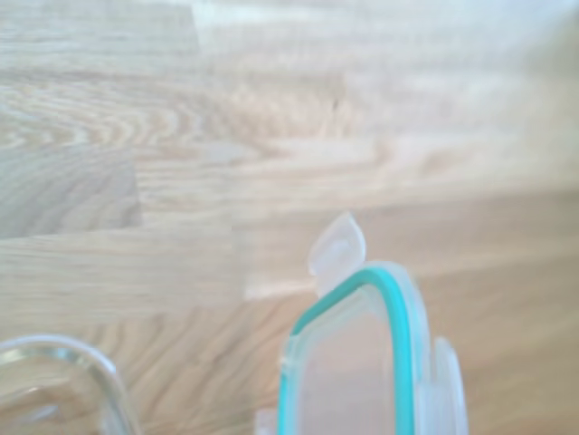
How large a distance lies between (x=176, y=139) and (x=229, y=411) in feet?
0.531

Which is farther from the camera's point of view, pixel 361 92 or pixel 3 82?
pixel 361 92

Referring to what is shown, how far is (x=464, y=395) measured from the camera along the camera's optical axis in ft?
1.101

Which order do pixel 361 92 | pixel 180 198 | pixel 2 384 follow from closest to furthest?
pixel 2 384, pixel 180 198, pixel 361 92

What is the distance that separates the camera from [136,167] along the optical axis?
319 mm

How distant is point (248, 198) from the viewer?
334mm

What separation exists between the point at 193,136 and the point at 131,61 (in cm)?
6.1

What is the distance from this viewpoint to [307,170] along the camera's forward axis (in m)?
0.354

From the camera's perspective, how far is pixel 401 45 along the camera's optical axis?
16.46 inches

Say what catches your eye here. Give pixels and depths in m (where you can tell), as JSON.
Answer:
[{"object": "lid", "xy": [357, 362]}, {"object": "dish", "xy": [53, 381], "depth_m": 0.271}]

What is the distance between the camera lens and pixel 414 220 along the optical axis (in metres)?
0.366

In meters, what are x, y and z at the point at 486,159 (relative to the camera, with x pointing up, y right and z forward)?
(0.045, 0.140, 0.405)

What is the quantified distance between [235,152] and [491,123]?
205 mm

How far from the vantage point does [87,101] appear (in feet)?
1.059

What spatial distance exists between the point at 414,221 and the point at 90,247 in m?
0.205

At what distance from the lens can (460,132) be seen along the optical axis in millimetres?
406

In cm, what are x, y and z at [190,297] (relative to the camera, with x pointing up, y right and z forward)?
(-4.3, -6.0, 30.4)

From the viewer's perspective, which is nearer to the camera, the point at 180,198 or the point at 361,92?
the point at 180,198
